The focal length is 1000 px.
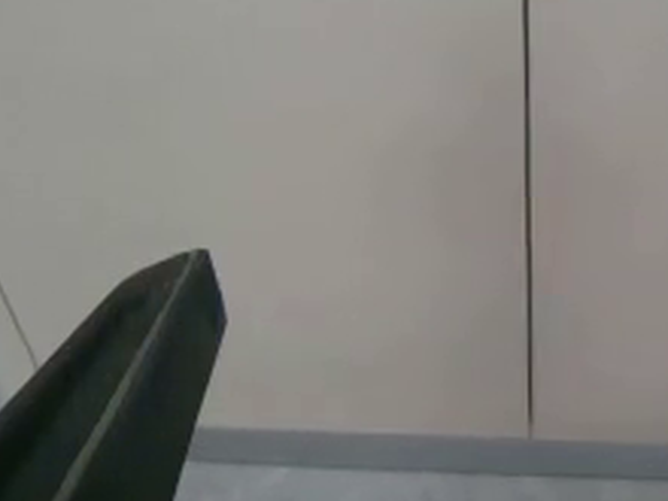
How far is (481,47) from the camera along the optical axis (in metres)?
0.593

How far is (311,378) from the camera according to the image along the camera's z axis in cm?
82.1

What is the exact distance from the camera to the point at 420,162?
0.657m

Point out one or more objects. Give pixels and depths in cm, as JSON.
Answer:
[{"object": "cupboard doors", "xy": [526, 65], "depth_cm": 59.5}]

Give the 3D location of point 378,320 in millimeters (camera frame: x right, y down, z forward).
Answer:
(35, 53, 762)

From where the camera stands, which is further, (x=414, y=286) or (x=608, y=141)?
(x=414, y=286)

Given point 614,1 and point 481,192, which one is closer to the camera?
point 614,1

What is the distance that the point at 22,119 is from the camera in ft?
2.284

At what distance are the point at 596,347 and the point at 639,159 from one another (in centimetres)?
18.1

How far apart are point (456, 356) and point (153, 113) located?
289 mm

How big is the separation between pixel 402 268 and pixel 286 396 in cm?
18.2

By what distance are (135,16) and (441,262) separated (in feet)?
0.839

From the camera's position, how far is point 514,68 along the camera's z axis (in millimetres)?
597

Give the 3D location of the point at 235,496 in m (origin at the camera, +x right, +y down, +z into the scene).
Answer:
(-0.093, 0.240, 0.985)

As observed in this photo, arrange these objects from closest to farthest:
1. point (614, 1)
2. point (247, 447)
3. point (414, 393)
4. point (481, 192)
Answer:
point (614, 1) → point (481, 192) → point (414, 393) → point (247, 447)

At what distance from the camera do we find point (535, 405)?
798 millimetres

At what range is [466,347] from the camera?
30.18 inches

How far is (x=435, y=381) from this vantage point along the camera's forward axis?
79.7cm
